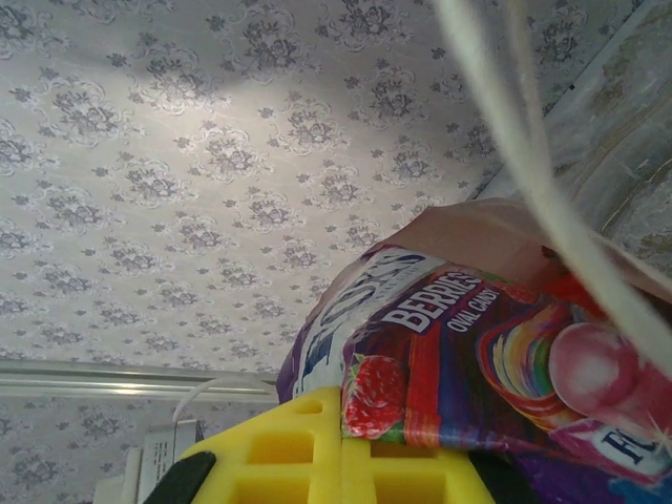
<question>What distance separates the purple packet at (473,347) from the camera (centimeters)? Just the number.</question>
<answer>8</answer>
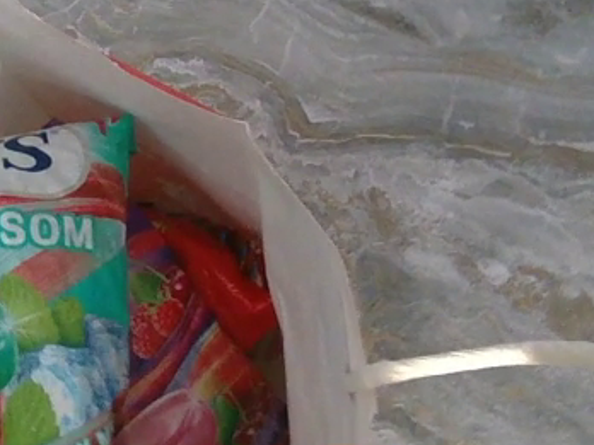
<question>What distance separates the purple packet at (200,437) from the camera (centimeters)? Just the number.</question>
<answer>22</answer>
